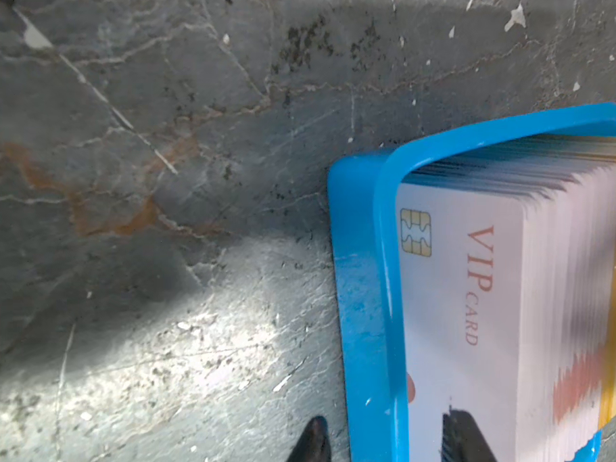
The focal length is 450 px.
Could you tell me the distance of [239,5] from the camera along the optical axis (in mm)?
107

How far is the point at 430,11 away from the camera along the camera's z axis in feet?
0.42

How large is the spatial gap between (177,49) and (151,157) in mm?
23

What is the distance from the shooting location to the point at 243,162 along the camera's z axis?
11.8 centimetres

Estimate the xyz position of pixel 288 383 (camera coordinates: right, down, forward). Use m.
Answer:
(-0.004, 0.042, 0.142)

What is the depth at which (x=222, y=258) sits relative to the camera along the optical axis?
0.12m

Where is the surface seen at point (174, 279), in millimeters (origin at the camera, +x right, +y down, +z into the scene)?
(-31, 10, 120)

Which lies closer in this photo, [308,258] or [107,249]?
[107,249]

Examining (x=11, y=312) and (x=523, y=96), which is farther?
(x=523, y=96)

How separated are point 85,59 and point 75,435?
0.260ft

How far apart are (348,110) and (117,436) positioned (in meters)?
0.10

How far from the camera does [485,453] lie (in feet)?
0.27

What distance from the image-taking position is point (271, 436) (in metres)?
0.14

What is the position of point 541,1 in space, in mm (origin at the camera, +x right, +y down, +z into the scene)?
(84, -77, 146)

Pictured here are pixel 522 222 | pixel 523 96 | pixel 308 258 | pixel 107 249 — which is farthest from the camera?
pixel 523 96

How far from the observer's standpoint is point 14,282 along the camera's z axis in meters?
0.11

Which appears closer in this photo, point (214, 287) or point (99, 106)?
point (99, 106)

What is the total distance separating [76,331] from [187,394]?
0.03 metres

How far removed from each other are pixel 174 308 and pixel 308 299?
3.7 cm

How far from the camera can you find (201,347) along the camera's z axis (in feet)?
0.42

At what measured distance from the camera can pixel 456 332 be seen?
0.11 meters

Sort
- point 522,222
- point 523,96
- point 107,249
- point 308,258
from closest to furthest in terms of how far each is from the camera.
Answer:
point 522,222, point 107,249, point 308,258, point 523,96

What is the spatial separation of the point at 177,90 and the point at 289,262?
0.168 ft
